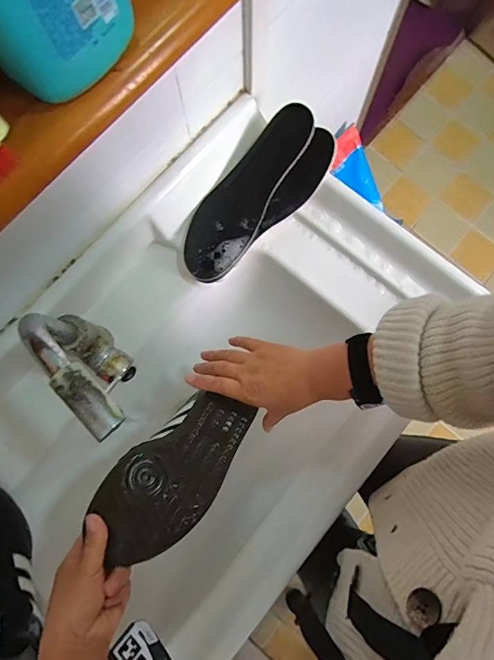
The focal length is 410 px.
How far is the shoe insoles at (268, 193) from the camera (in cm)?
61.4
